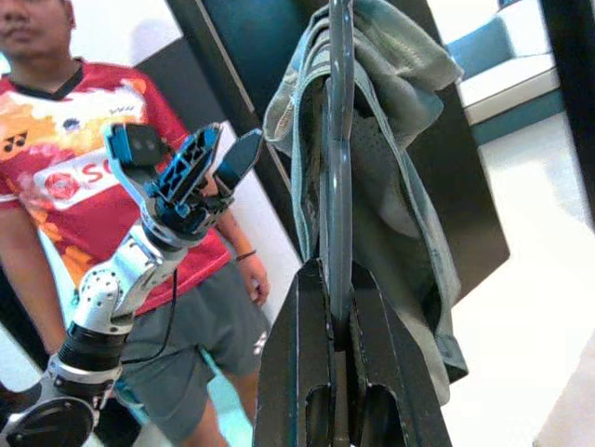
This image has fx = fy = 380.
1. I need the depth offset of the bar at (337, 140) relative to the spot at pixel (414, 403), please.
0.9 in
2. Could you estimate how far the red jersey at (65, 158) is from the camera?
A. 32.7 in
B. 22.1 in
A.
3. Compared with the spot at pixel (87, 285), is the spot at pixel (361, 390) farther from the camera?
A. Yes
B. No
B.
4. What's the distance from my viewpoint to the spot at pixel (420, 386)?
A. 5.5 in
B. 1.2 in
C. 2.6 in
C.
